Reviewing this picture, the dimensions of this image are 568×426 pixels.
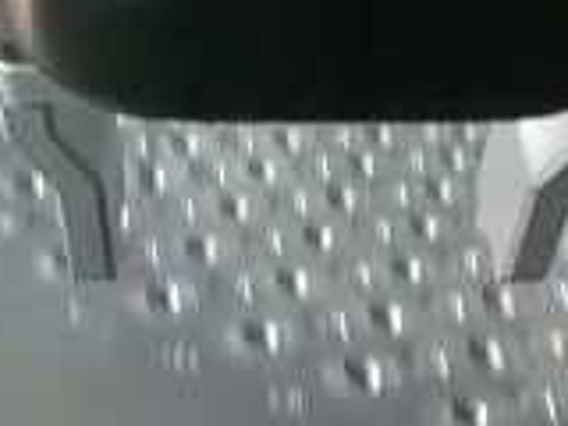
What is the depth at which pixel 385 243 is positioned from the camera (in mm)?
238

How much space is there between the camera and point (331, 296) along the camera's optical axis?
21.7 cm

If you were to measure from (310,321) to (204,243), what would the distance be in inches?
1.18

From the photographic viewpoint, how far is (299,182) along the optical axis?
0.837ft

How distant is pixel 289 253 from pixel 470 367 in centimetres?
4.5

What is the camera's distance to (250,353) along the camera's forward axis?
195 millimetres

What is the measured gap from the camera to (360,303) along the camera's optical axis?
21.6cm

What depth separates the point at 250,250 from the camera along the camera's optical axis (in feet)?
0.737

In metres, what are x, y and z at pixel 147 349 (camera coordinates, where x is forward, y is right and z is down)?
(0.189, -0.024, 0.024)

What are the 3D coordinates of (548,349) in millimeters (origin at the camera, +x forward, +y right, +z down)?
(217, 52, 27)

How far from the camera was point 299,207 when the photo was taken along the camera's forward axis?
0.244m

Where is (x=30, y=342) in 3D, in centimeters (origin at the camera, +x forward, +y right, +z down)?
(18.4, -4.4, 2.2)

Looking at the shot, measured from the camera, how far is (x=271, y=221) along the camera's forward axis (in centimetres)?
23.6

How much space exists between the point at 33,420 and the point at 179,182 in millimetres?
86

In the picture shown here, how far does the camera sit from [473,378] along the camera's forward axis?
204 mm

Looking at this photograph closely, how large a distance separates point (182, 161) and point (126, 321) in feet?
0.210
